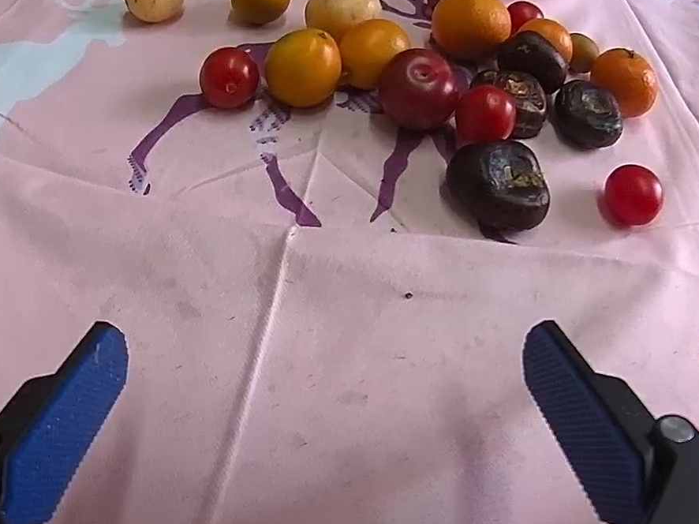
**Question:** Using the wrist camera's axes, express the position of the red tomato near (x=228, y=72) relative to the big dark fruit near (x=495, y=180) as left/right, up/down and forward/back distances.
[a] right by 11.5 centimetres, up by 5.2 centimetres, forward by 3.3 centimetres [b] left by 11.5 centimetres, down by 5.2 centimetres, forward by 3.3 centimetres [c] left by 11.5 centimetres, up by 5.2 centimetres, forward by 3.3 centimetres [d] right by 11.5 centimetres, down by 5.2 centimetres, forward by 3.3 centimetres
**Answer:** c

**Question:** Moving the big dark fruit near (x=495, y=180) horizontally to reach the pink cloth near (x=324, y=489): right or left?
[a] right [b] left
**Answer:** b

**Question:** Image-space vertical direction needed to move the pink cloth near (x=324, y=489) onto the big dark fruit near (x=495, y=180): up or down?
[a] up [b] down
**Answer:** a

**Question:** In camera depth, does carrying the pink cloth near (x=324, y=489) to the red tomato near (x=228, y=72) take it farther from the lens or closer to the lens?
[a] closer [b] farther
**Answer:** b

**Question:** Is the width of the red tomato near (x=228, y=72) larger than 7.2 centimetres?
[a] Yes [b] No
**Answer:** b

